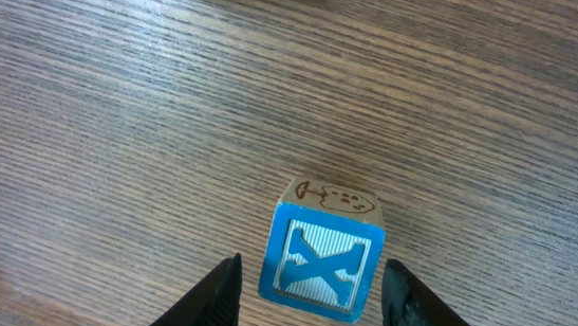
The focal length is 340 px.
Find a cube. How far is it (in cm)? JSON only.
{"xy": [328, 234], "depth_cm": 8.3}
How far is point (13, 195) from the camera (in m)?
0.134
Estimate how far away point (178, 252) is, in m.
0.131
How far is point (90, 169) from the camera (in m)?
0.129
